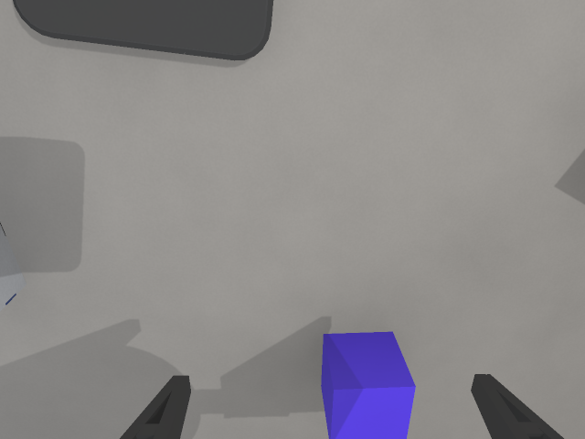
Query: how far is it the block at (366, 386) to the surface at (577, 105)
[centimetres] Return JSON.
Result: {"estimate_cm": 11.9}
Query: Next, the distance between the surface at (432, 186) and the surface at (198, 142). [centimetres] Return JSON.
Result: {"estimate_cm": 8.2}
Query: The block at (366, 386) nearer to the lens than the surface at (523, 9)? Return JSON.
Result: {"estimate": false}
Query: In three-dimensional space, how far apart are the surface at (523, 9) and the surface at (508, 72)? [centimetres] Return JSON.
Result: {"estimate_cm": 1.8}
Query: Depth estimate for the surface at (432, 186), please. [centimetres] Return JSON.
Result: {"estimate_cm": 14.4}
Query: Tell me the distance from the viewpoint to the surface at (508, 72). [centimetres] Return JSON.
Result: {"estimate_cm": 12.9}
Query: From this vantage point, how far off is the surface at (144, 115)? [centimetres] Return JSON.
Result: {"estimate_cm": 12.9}
